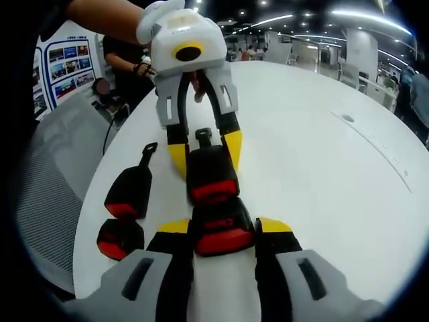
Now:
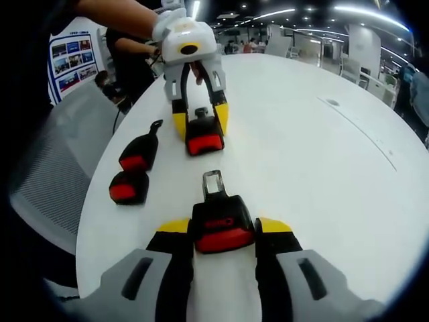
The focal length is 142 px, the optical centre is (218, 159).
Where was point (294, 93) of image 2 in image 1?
[307, 108]
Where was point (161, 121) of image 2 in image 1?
[156, 144]
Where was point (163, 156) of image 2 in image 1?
[159, 199]
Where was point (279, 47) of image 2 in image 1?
[278, 54]
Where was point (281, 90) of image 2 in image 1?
[292, 105]
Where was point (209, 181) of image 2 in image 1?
hidden
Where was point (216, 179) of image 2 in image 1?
hidden
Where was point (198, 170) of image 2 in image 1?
hidden
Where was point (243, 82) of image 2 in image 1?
[249, 94]
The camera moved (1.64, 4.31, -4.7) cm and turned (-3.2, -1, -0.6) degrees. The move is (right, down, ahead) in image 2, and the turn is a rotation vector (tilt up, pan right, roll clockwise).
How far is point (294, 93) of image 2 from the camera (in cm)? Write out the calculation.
In image 1: (307, 108)
Lens distortion: too large to triangulate
Estimated depth ≈ 32.7 cm
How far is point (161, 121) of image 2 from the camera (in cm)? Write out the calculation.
In image 1: (156, 144)
Lens distortion: too large to triangulate
Estimated depth ≈ 29.9 cm
